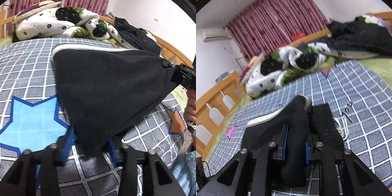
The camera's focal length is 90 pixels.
From the lens, the spot at pixel (51, 102) is about 15.7 cm away.
The bed @ (15, 78) is at a depth of 16.7 cm.
In camera coordinates, the spot at pixel (28, 79) has a depth of 17.9 cm.
The vector from the bed @ (15, 78) to the spot at pixel (87, 148) has a length of 24.1 cm.
